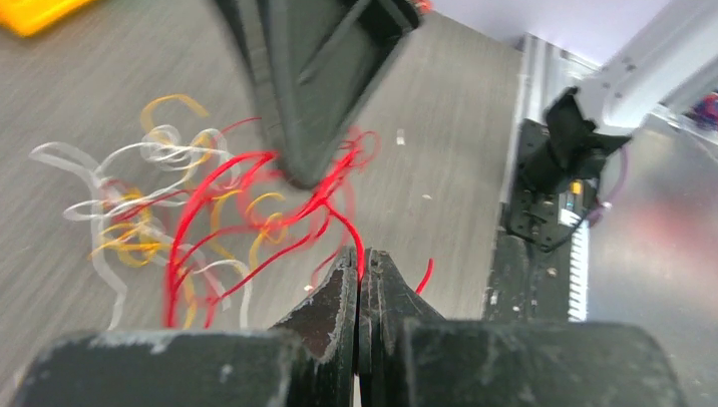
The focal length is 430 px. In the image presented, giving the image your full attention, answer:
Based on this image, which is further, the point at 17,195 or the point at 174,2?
the point at 174,2

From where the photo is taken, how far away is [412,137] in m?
0.572

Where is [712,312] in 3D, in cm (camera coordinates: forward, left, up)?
(56.0, -47.5, -14.6)

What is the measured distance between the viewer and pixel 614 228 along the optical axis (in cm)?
58.7

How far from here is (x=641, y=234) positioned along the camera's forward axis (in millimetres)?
594

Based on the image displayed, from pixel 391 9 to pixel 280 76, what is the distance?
58mm

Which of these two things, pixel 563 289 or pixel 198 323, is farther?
pixel 563 289

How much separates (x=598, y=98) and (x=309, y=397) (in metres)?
0.488

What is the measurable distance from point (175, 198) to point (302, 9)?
0.344 m

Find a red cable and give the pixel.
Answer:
(212,196)

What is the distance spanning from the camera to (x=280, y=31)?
0.145 metres

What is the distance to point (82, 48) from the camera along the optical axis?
504 mm

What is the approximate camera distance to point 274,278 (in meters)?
0.438

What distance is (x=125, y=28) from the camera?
53.3 cm

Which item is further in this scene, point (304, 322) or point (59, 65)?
point (59, 65)

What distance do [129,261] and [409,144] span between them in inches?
13.61

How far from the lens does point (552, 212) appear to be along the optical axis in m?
0.560

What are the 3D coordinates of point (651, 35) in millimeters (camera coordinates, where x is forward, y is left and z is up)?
(383, -267, 154)
